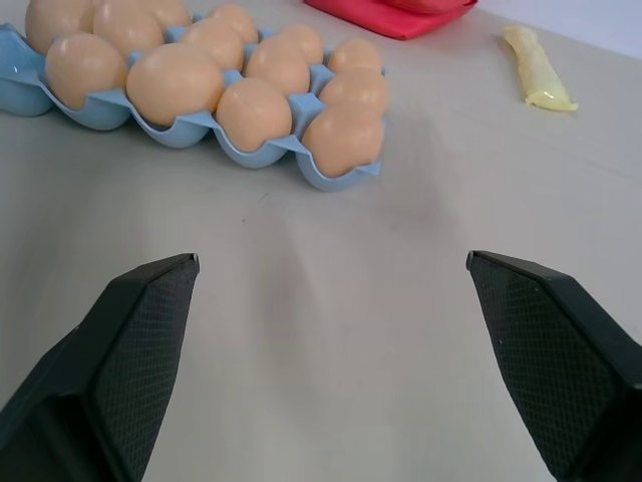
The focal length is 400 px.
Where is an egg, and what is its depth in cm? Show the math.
Pixel: (344, 136)
Edge pixels: (311, 151), (381, 122)
Span in the image = √((381 - 311)² + (151 - 122)²) = 76 px
Actual span ≈ 3.7 cm
Depth = focal length × actual span / span in the image = 400 × 3.7 / 76 = 19.5 cm
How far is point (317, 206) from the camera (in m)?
0.202
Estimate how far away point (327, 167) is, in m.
0.181
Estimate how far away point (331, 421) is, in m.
0.136
